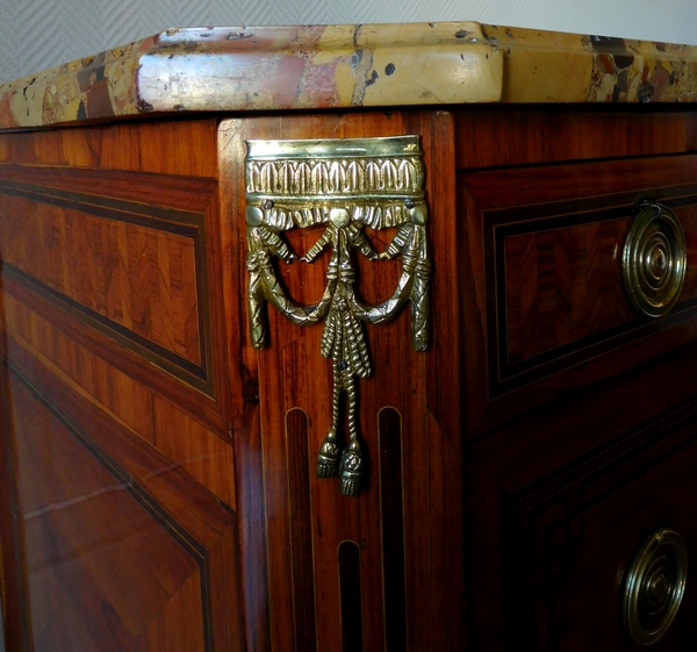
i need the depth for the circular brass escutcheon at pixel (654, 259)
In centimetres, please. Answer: 67.5 cm
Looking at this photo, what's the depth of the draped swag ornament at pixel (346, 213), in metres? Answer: 0.539 m
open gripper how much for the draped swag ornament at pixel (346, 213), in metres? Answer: 0.076 m
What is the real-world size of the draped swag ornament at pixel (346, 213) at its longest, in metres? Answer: 0.150 m
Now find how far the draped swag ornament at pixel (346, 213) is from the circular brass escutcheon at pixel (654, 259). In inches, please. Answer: 8.4 in
